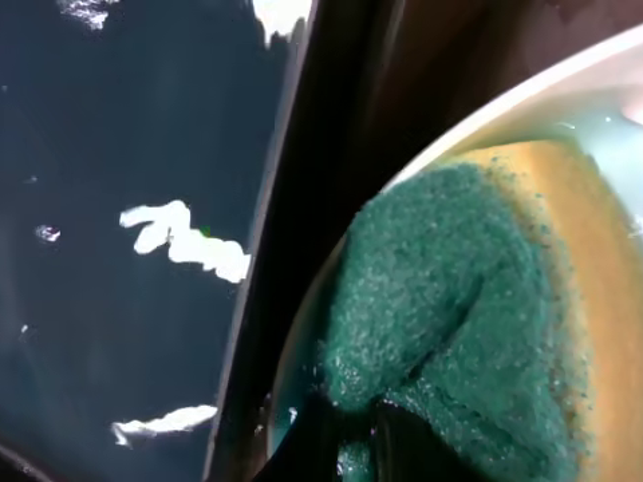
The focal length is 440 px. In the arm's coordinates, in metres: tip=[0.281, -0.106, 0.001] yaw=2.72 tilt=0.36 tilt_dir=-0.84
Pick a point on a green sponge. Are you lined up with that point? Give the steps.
Green sponge: pixel (445, 339)
Spot straight below the gripper: (356, 395)
Error right in the image: about 0.017 m
Error up in the image: about 0.018 m
Image right, in the arm's axes = (cos(yaw), sin(yaw)) = (cos(2.72), sin(2.72)) = (-0.912, 0.409)
Image up, in the arm's axes = (-sin(yaw), cos(yaw)) = (-0.409, -0.912)
Move = error right * image right + error up * image up = 0.017 * (-0.912, 0.409) + 0.018 * (-0.409, -0.912) = (-0.023, -0.009) m
Target = tip + move = (0.281, -0.106) + (-0.023, -0.009) = (0.258, -0.115) m
Length of the move = sqrt((-0.023)^2 + (-0.009)^2) = 0.025 m
Lined up (within 0.02 m)? 0.025 >= 0.02, so no
